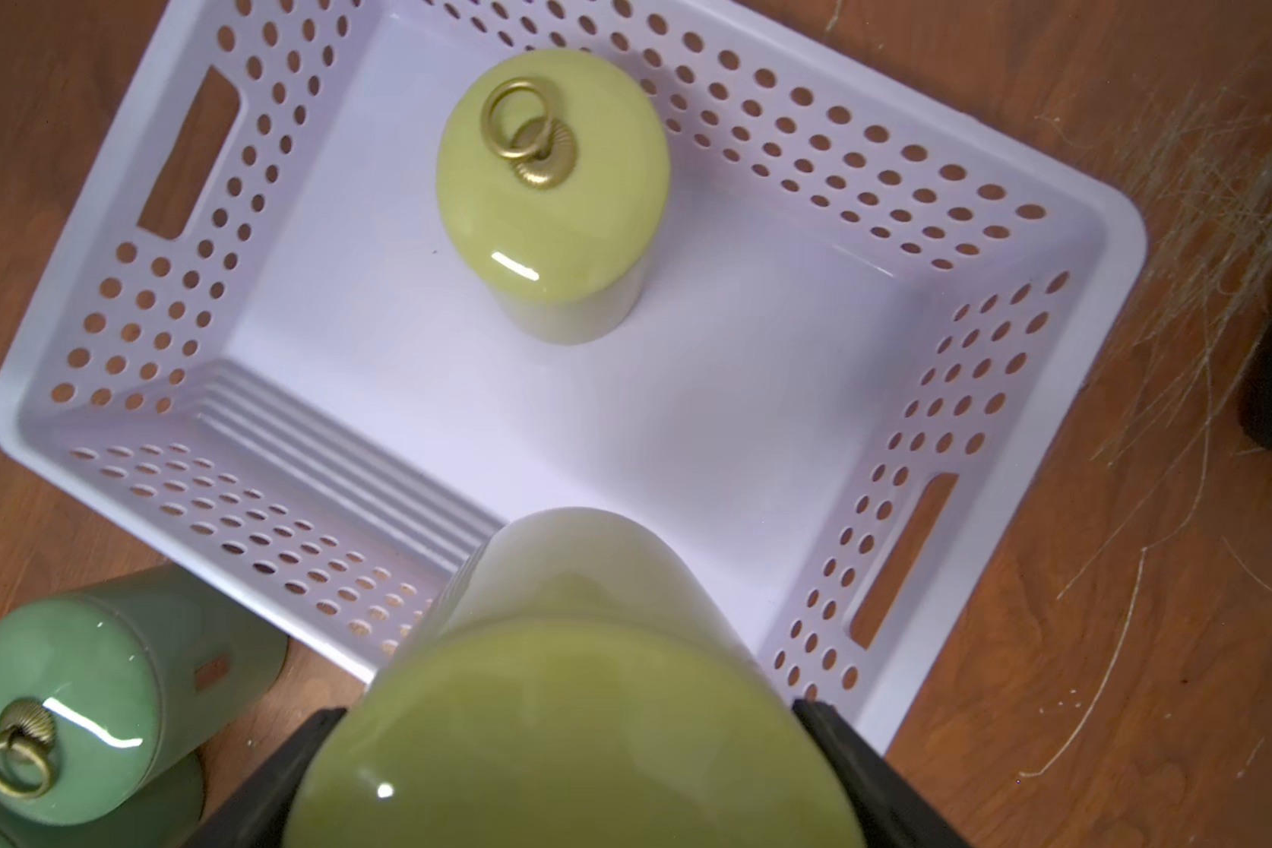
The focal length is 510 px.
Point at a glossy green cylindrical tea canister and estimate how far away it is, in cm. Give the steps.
Pixel: (116, 669)
Endpoints: (51, 597), (174, 763)
Size in the image = sqrt((174 - 51)^2 + (763 - 597)^2) = 207 px
Actual size: about 7.4 cm
Depth = focal length * actual size / size in the image = 510 * 7.4 / 207 = 18.2 cm
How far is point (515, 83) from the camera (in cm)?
16.0
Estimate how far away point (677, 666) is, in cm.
6.0
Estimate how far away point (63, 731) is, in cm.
17.9
